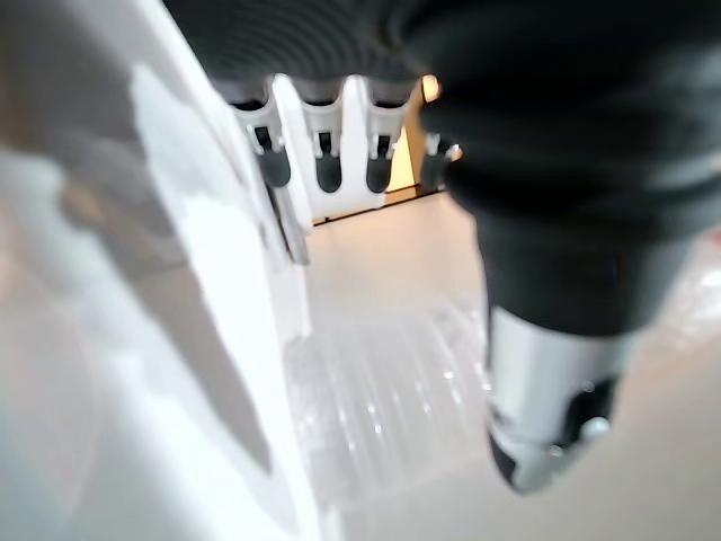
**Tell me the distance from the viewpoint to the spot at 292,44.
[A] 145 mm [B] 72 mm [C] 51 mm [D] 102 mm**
B

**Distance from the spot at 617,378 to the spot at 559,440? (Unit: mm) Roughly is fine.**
16 mm

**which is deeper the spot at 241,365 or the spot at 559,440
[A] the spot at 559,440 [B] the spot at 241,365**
B

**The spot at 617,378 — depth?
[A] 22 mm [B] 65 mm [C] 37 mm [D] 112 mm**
B

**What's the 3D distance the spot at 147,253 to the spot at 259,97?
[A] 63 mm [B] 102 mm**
A

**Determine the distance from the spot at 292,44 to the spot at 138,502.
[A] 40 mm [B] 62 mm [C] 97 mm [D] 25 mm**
C

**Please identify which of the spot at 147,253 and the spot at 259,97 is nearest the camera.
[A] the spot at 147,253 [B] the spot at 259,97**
A

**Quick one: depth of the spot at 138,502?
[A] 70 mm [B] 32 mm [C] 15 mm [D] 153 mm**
A

